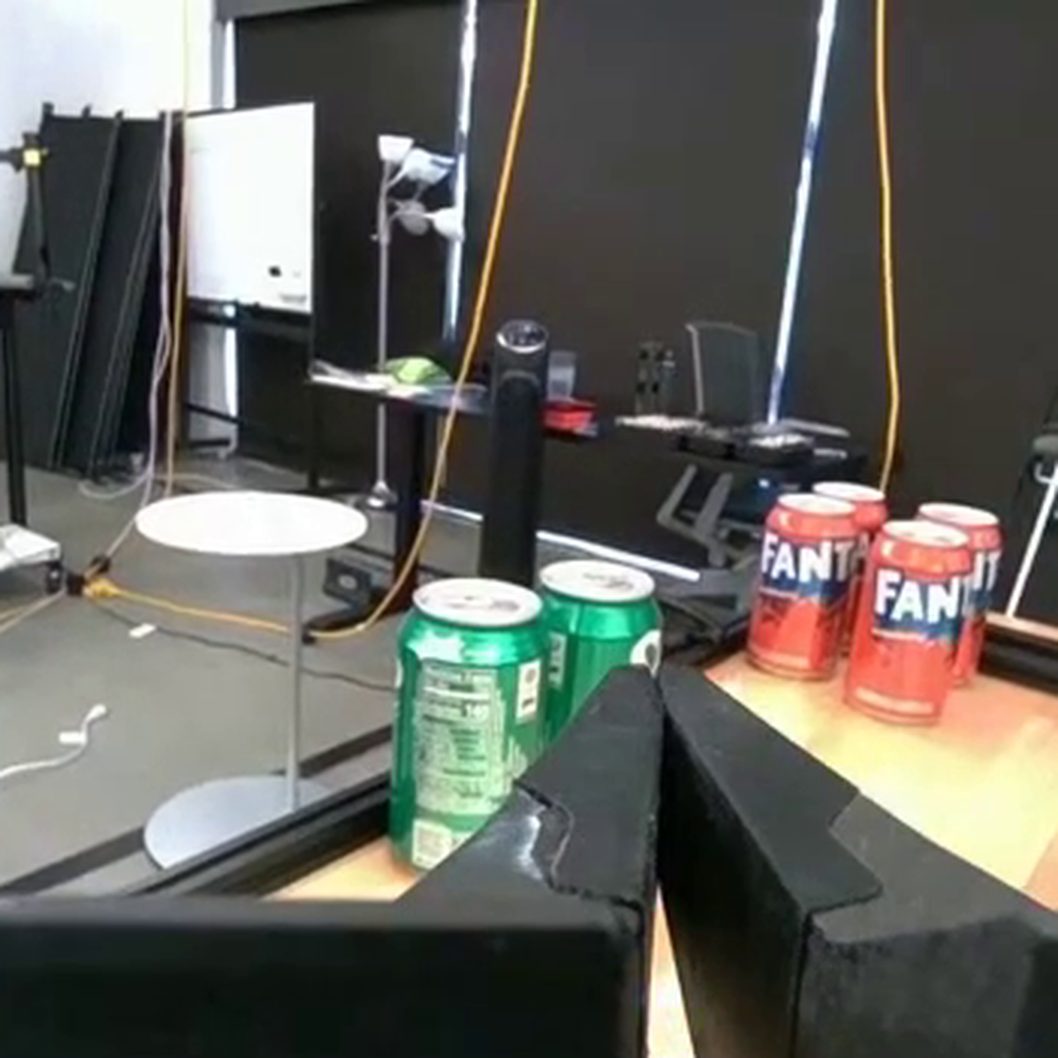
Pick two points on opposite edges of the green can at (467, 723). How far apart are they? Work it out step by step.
Physical size ≈ 6.2 cm
Edges: (396, 723), (544, 723)
Size in the image = 544 − 396 = 148 px
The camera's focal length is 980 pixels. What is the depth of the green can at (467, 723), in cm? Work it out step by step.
Depth = focal length × physical size / size in the image = 980 × 6.2 / 148 = 41.1 cm
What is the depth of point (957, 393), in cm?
269.8
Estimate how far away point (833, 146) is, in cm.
280.0
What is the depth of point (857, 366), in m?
2.86
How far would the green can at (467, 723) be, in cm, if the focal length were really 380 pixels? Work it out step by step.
Depth = focal length × physical size / size in the image = 380 × 6.2 / 148 = 15.9 cm
